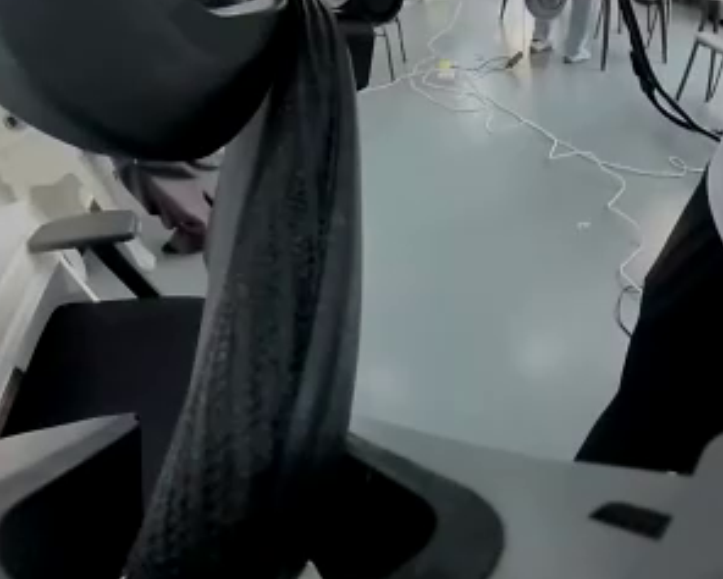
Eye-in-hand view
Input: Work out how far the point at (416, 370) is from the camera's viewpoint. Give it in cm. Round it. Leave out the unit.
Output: 112
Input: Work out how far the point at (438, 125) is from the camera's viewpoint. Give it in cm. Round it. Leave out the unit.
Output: 186
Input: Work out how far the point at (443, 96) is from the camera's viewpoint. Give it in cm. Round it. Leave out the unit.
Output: 204
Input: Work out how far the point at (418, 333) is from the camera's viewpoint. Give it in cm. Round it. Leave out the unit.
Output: 118
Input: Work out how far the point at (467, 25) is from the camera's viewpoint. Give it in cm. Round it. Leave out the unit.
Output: 268
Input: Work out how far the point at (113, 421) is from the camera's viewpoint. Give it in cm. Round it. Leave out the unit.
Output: 8
